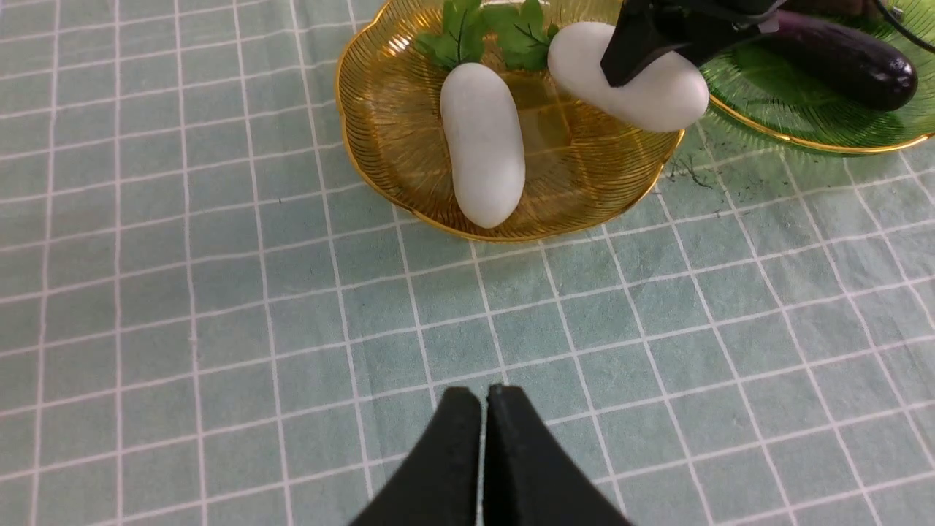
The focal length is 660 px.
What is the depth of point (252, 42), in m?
0.539
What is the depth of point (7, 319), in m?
0.435
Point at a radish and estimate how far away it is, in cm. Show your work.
Location: (475, 99)
Edges: (443, 121), (514, 102)
Span in pixels = √((514 − 443)² + (121 − 102)²) = 73 px
Actual span ≈ 5.1 cm
Distance from the camera = focal length × actual span ÷ span in pixels = 660 × 5.1 ÷ 73 = 46.1 cm
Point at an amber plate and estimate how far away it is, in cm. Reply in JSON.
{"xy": [595, 159], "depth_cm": 49.1}
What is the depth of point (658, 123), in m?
0.415
